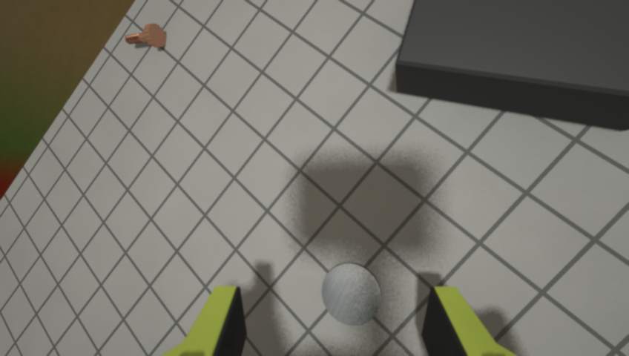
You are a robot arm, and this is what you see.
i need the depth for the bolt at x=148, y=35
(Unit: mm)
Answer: roughly 154 mm
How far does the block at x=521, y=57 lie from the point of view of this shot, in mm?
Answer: roughly 85 mm
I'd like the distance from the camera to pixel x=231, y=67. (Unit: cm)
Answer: roughly 14.9 cm
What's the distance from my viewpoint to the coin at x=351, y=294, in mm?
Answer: roughly 116 mm
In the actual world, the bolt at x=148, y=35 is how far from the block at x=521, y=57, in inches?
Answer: roughly 6.8 in
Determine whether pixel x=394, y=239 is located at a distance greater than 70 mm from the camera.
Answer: yep
